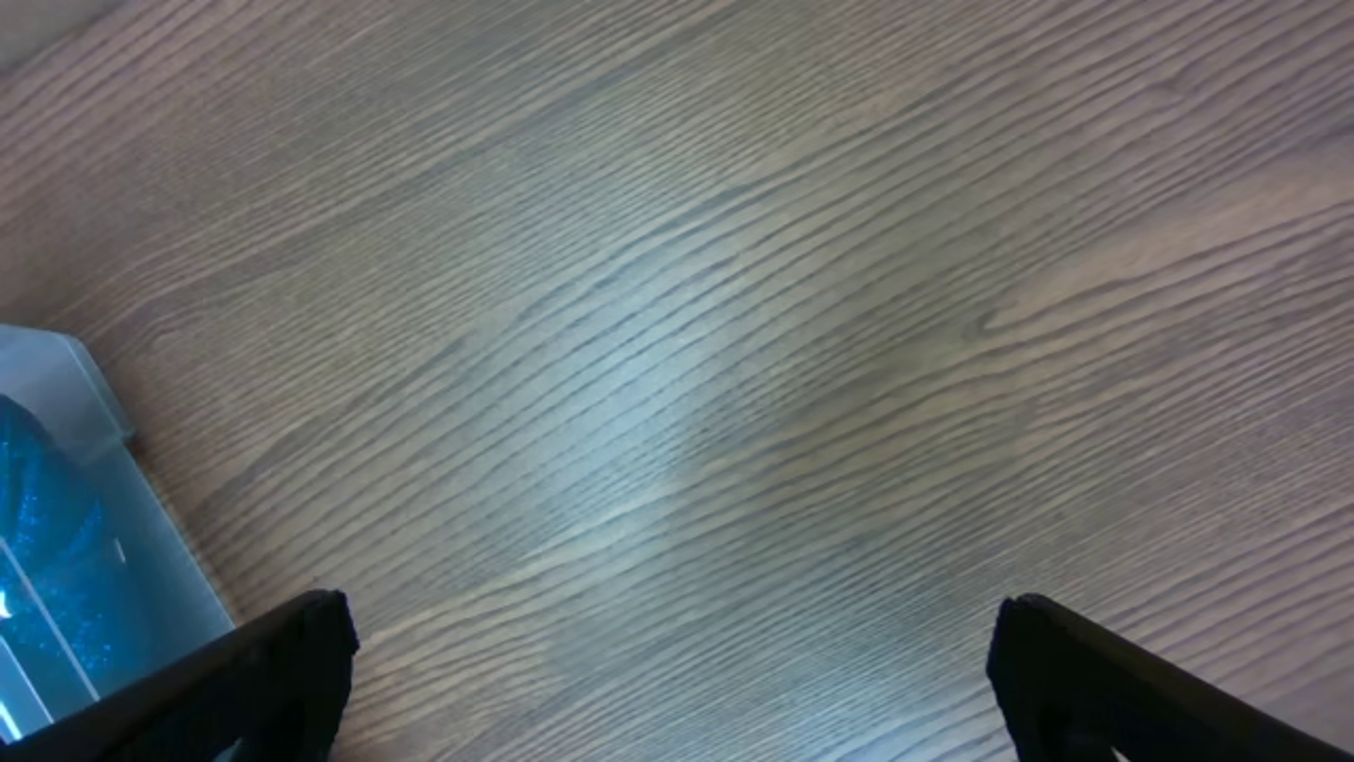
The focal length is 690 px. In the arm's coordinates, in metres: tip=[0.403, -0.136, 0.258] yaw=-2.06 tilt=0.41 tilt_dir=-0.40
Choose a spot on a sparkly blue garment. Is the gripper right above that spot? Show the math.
Sparkly blue garment: at (58, 538)
Spot straight below the gripper: (693, 434)
Error right in the picture ≈ -0.295 m
Error up in the picture ≈ -0.046 m
Picture right, in the arm's axes = (cos(yaw), sin(yaw)) = (cos(-2.06), sin(-2.06)) = (-0.470, -0.883)
Picture up, in the arm's axes = (-sin(yaw), cos(yaw)) = (0.883, -0.470)
Move = error right × picture right + error up × picture up = -0.295 × (-0.470, -0.883) + (-0.046) × (0.883, -0.470) = (0.098, 0.282) m
Target = tip + move = (0.403, -0.136) + (0.098, 0.282) = (0.501, 0.146) m
Length of the move = √(0.098² + 0.282²) = 0.299 m
Lined up (within 0.02 m)? 0.299 ≥ 0.02, so no
